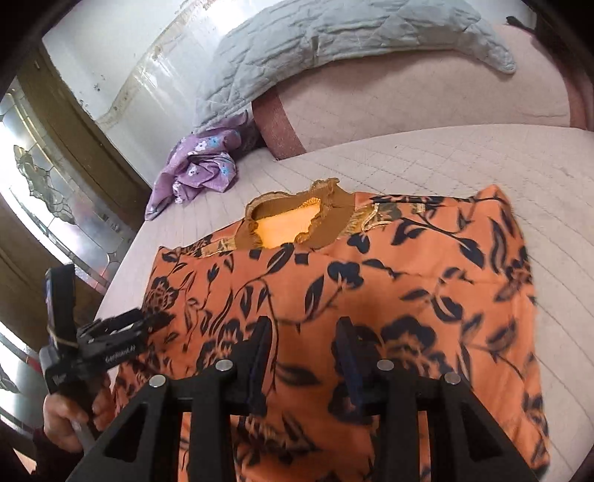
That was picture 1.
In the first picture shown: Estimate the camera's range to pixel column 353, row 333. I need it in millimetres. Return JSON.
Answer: {"answer_mm": 94}
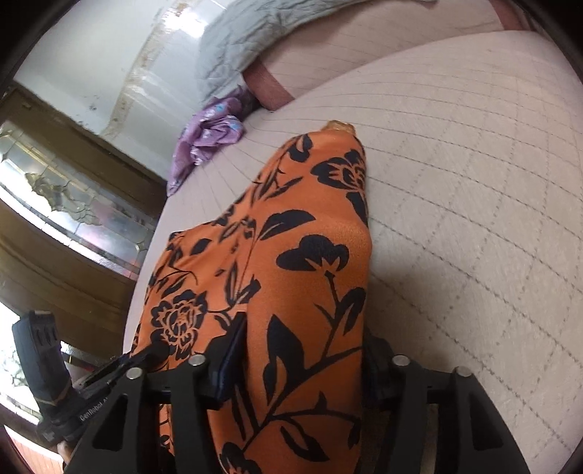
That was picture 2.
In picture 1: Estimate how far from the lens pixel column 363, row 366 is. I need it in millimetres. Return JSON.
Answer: {"answer_mm": 74}
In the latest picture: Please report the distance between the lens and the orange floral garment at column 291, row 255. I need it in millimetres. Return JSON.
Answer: {"answer_mm": 104}
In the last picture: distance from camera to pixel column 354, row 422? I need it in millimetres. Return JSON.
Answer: {"answer_mm": 76}
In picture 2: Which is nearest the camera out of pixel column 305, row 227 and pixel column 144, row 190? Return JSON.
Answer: {"answer": "pixel column 305, row 227"}
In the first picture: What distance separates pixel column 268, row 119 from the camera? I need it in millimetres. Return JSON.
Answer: {"answer_mm": 406}
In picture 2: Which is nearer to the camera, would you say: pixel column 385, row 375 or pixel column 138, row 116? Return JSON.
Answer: {"answer": "pixel column 385, row 375"}
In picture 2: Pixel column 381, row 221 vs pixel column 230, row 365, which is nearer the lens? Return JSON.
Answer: {"answer": "pixel column 230, row 365"}
